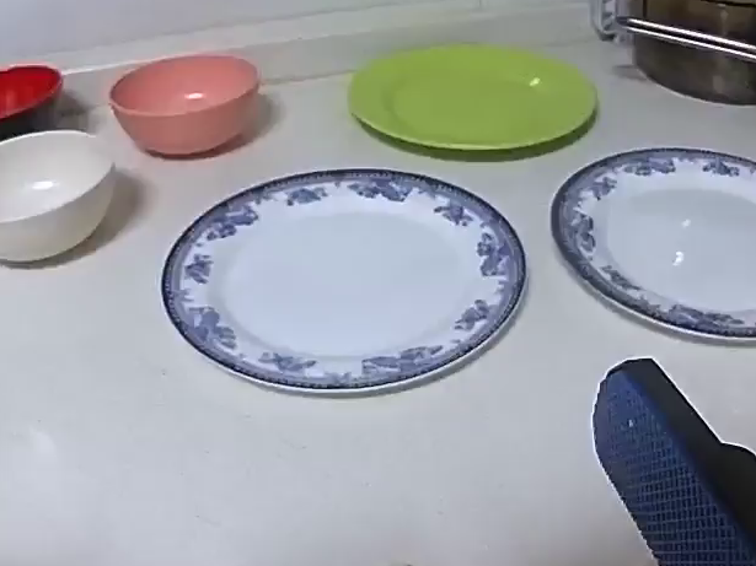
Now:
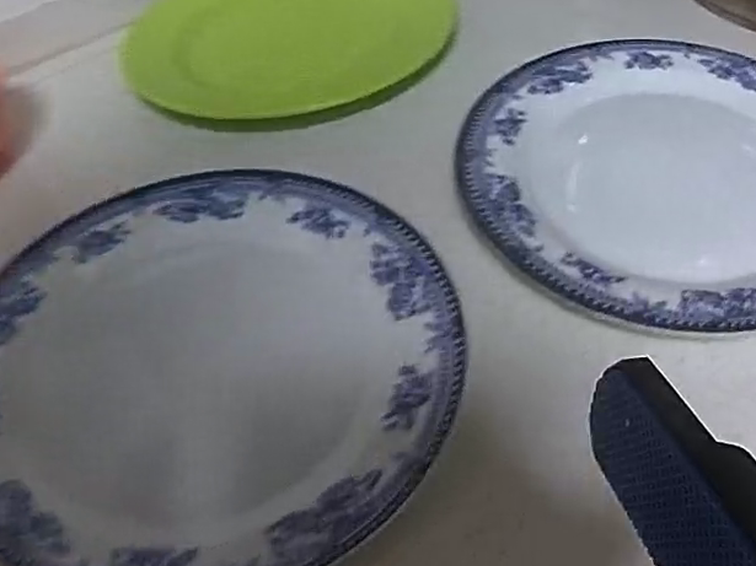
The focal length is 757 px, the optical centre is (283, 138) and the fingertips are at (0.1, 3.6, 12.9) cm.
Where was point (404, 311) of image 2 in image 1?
[489, 272]
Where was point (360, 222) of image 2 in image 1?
[480, 219]
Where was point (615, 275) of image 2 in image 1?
[634, 285]
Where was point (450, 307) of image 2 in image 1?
[519, 275]
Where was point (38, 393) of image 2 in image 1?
[239, 269]
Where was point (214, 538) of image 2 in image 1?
[328, 357]
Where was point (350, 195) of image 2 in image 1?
[479, 202]
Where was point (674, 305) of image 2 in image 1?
[665, 309]
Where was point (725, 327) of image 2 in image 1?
[693, 328]
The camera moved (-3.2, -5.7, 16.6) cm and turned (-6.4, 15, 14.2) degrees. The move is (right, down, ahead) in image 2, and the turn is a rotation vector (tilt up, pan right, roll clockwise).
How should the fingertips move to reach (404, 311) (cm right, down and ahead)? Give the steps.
Match in image 1: (489, 272)
Lens distortion: small
Without the rotation = (489, 272) rotated by (6.4, -15, -14.2) degrees = (301, 155)
Disparity in y = 155 - 311 = -156 px
Pixels from centre = 155 - 138 = 17 px
Depth = (focal length * move down - pixels from centre * move ahead) / disparity = (757 * (-5.7) - 17 * 16.6) / (-156) = (-4314.9 - 282.2) / (-156) = -4597.1 / (-156) = 29.5 cm
Right of the camera: about 4.8 cm
Down from the camera: about 6.9 cm
From the fingertips = (right, down, depth) - fingertips = (4.8, 6.9, 29.5) - (0.1, 3.6, 12.9) = (4.7, 3.3, 16.6) cm
If I closed now, would that point be between the fingertips? no
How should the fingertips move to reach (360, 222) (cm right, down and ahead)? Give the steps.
Match in image 1: (480, 219)
Lens distortion: small
Without the rotation = (480, 219) rotated by (6.4, -15, -14.2) degrees = (282, 108)
Disparity in y = 108 - 222 = -114 px
Pixels from centre = 108 - 138 = -30 px
Depth = (focal length * move down - pixels from centre * move ahead) / disparity = (757 * (-5.7) - (-30) * 16.6) / (-114) = (-4314.9 - (-498)) / (-114) = -3816.9 / (-114) = 33.5 cm
Right of the camera = (x - centre x) * depth / focal length = (360 - 283) * 33.5 / 757 = 3.4 cm
Down from the camera = (y - centre y) * depth / focal length = (222 - 138) * 33.5 / 757 = 3.7 cm
From the fingertips = (right, down, depth) - fingertips = (3.4, 3.7, 33.5) - (0.1, 3.6, 12.9) = (3.3, 0.1, 20.6) cm
If I closed now, would that point be between the fingertips? no
